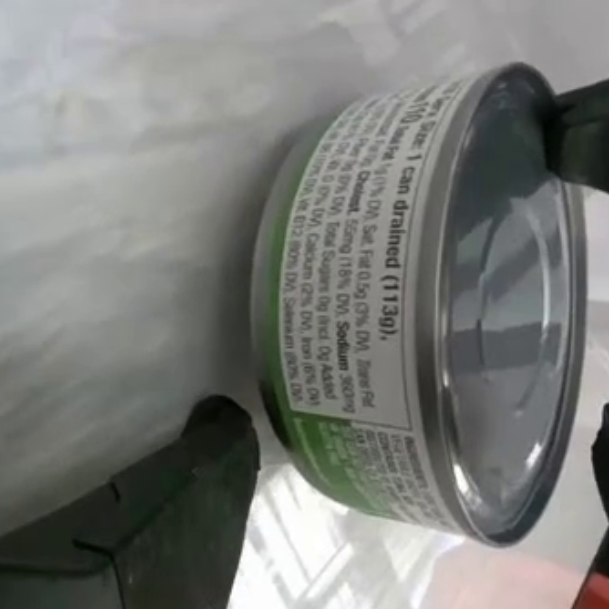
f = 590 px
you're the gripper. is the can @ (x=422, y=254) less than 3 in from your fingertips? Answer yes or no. yes
